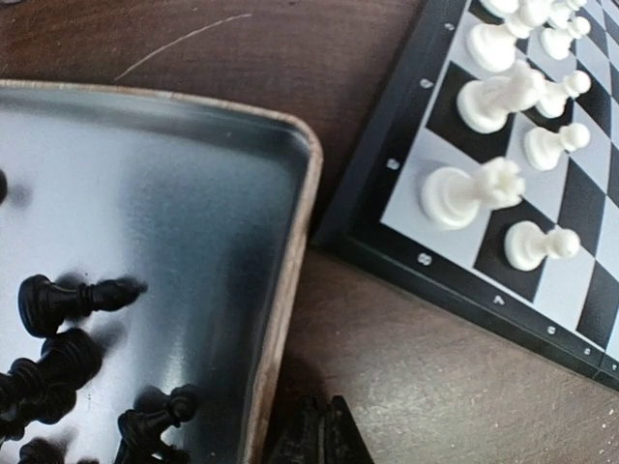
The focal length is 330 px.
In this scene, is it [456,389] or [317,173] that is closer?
[317,173]

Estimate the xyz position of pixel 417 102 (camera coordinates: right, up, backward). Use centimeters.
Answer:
(3.3, 4.7, -9.9)

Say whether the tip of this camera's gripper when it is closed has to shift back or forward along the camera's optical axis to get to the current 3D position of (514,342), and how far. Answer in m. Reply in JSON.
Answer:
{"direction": "forward", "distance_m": 0.019}

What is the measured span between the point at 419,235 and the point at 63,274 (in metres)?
0.116

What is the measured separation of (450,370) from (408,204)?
2.47 inches

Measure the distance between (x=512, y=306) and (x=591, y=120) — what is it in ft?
0.350

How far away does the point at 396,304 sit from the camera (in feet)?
0.340

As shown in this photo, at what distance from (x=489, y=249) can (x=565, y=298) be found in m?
0.045

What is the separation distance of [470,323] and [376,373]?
0.040 m

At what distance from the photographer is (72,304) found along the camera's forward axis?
0.077m

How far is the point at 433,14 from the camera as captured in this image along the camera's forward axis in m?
0.104

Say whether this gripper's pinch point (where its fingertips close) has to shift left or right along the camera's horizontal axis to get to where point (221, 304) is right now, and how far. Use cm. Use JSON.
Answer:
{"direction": "left", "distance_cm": 3.0}

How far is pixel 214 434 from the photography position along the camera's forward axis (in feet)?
0.294

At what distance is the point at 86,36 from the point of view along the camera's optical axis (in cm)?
8.9

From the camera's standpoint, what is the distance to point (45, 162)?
0.084 meters

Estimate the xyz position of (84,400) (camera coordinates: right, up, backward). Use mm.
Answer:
(-80, -54, -82)

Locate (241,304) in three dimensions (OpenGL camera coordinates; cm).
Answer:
(-2.3, -1.9, -9.4)

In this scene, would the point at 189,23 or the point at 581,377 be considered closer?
the point at 189,23

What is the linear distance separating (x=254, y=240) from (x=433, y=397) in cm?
8.4

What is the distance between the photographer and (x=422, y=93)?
0.100m

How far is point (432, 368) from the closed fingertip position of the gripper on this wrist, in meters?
0.042

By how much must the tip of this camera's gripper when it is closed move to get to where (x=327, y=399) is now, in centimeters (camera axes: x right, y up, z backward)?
(0.2, 0.1, -0.5)

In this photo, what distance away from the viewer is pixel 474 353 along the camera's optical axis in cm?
10.8

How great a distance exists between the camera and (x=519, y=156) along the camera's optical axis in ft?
0.341
